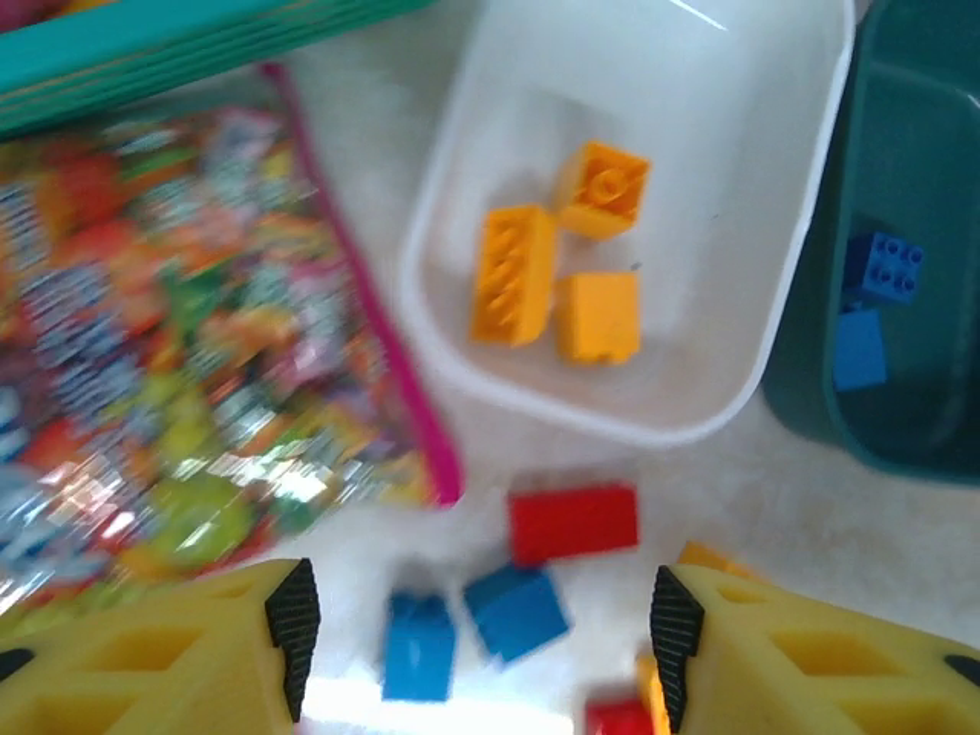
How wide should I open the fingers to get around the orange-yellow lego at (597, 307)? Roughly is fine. The orange-yellow lego at (597, 307) has a width of 38 millimeters.
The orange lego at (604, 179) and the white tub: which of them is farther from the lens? Seen from the camera, of the orange lego at (604, 179) and the white tub the further one is the white tub.
